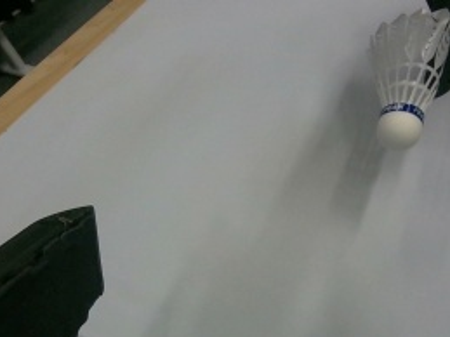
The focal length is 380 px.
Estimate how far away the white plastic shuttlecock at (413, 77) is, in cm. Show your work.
Actual size ≈ 4.1 cm
Endpoints: (374, 64), (437, 85)
Size in the image = √((437 - 374)² + (85 - 64)²) = 66 px
Distance = focal length × actual size / size in the image = 380 × 4.1 / 66 = 23.6 cm
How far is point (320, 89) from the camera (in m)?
0.372
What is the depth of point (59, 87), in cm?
43.6
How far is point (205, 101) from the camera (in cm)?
38.4
